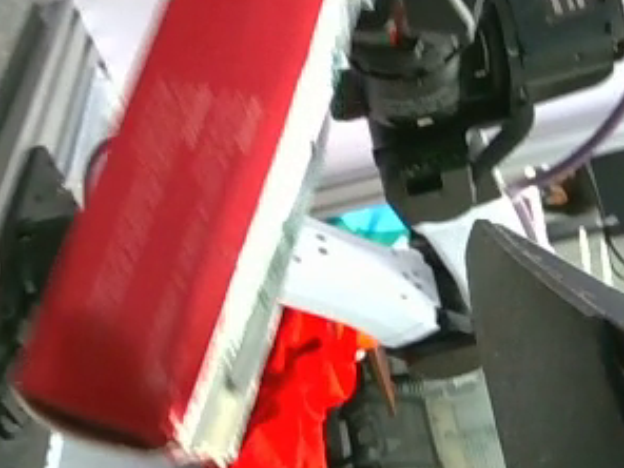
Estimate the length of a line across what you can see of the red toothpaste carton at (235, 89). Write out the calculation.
Actual size ≈ 4.8 cm
Endpoints: (146, 59), (325, 121)
Apparent size = sqrt((325 - 146)^2 + (121 - 59)^2) = 189 px
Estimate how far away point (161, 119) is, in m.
0.185
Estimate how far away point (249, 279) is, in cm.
17.8
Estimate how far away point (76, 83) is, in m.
0.720
